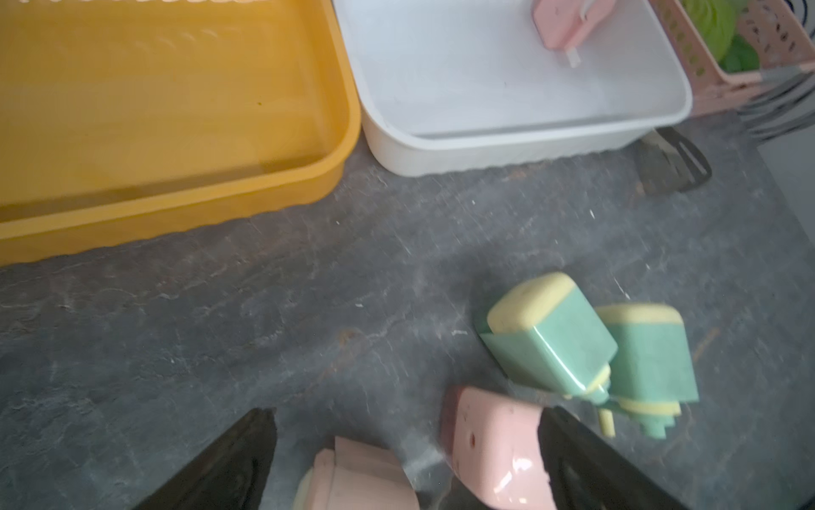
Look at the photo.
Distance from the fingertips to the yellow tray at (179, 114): 0.296 m.
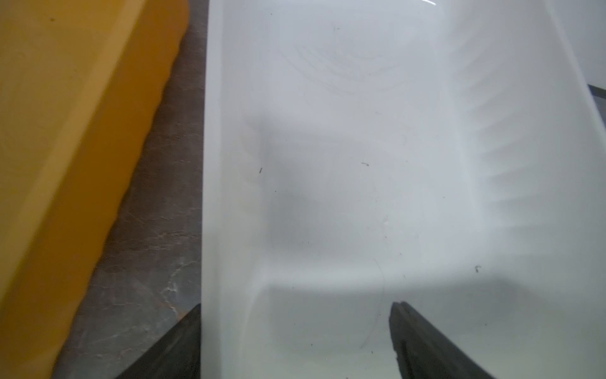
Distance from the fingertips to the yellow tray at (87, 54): 0.243 m.
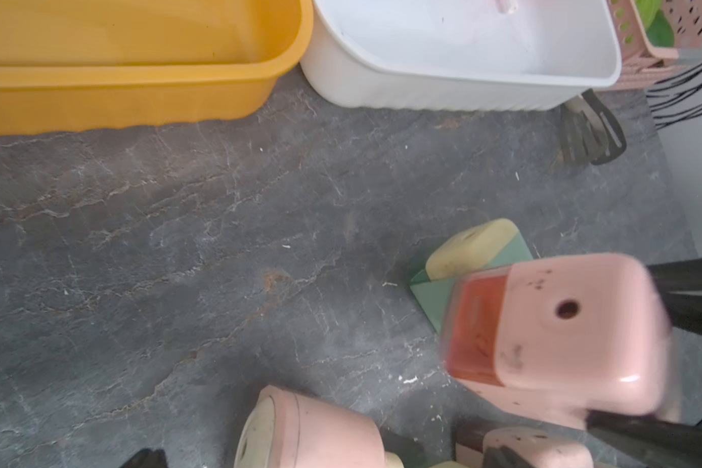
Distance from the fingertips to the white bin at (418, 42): 0.370 m.
